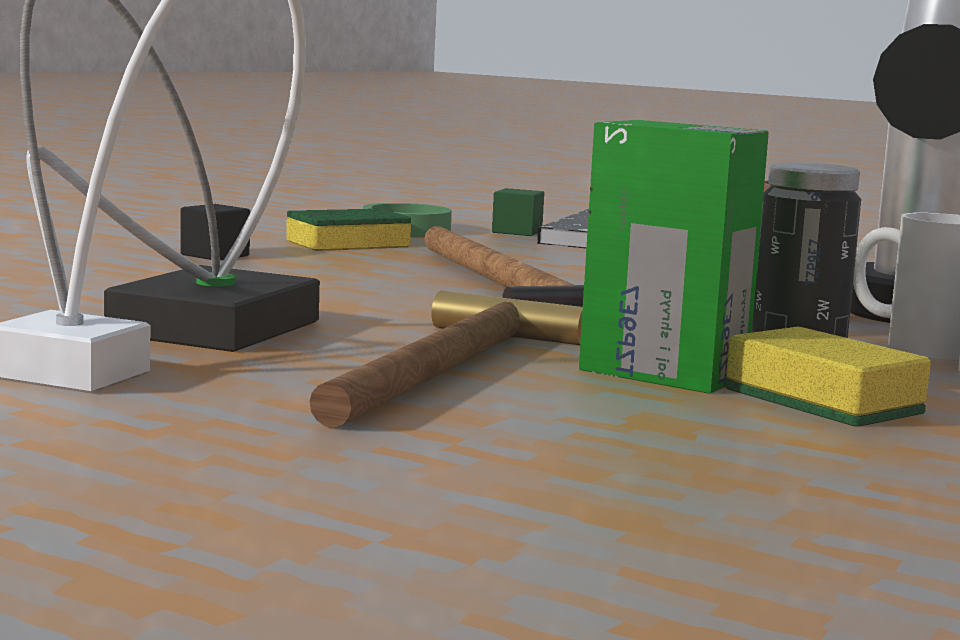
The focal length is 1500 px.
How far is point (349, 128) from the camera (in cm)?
299.6
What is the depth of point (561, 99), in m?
4.629
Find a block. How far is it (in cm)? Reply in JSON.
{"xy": [517, 211], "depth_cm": 158.9}
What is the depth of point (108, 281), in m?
1.211
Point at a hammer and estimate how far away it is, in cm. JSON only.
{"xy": [443, 350], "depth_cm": 92.8}
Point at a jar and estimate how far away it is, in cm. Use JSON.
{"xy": [807, 248], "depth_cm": 99.5}
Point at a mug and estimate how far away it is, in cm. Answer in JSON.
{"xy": [919, 284], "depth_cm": 106.8}
